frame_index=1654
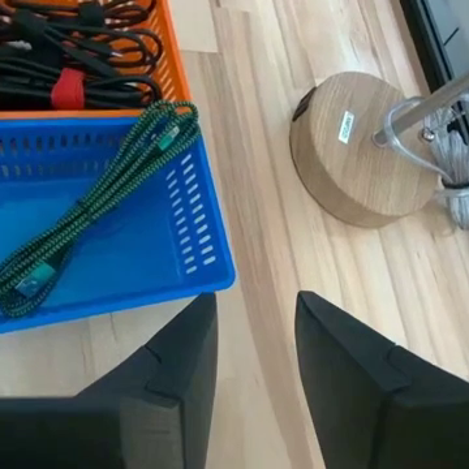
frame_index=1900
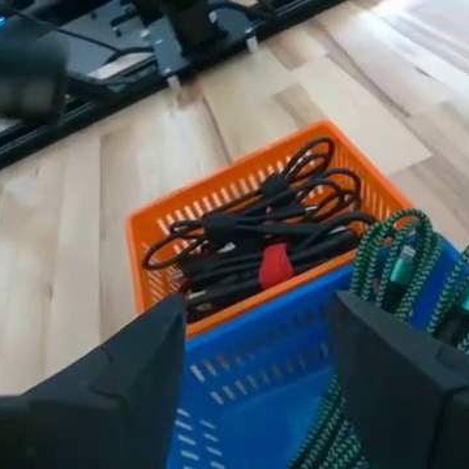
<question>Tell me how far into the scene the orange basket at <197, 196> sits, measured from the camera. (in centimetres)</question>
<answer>29 cm</answer>
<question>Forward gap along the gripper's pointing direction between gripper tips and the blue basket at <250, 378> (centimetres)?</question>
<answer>9 cm</answer>
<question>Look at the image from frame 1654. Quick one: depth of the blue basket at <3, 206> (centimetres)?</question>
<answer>27 cm</answer>
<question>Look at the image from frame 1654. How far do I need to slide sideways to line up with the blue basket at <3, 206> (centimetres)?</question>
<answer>left 15 cm</answer>
